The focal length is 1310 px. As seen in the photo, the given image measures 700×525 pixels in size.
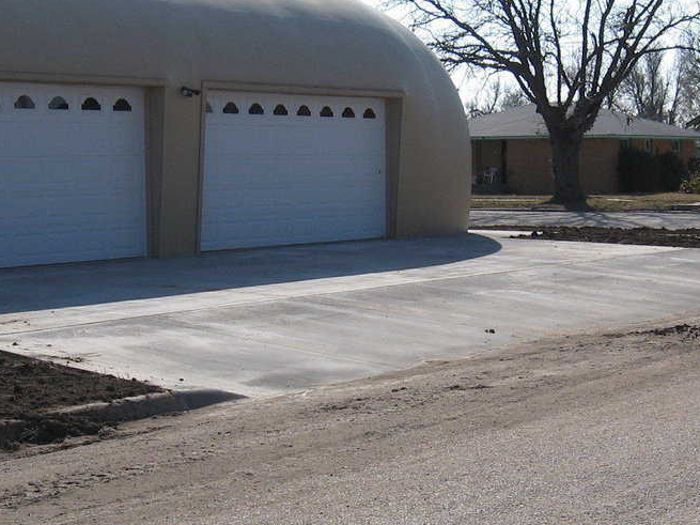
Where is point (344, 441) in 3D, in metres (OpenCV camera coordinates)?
(-0.03, 1.17, 8.60)

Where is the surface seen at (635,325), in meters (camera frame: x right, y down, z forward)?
(3.19, 0.71, 14.65)

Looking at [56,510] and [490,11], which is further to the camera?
[490,11]

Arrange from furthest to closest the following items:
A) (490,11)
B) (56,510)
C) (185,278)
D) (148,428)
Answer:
1. (490,11)
2. (185,278)
3. (148,428)
4. (56,510)

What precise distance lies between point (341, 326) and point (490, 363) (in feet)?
7.53

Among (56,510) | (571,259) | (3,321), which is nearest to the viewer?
(56,510)

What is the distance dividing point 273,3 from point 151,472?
15.7 metres

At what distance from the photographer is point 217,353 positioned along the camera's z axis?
12.0 meters

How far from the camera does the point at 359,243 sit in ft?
76.2

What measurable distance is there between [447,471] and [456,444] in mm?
777

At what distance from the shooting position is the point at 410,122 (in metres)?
24.3

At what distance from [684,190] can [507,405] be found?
48.6 meters

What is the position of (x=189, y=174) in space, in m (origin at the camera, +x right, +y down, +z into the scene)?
(-2.48, -1.35, 20.51)

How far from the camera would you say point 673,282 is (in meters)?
18.5

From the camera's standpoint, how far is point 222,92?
835 inches

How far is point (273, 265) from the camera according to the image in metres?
19.3

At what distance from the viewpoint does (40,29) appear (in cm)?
1843

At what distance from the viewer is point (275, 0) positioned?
74.5 feet

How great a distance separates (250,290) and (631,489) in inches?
381

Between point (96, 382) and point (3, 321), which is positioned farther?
point (3, 321)

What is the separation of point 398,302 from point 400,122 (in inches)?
350

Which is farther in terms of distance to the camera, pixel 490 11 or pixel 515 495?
pixel 490 11

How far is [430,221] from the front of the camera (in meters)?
25.1
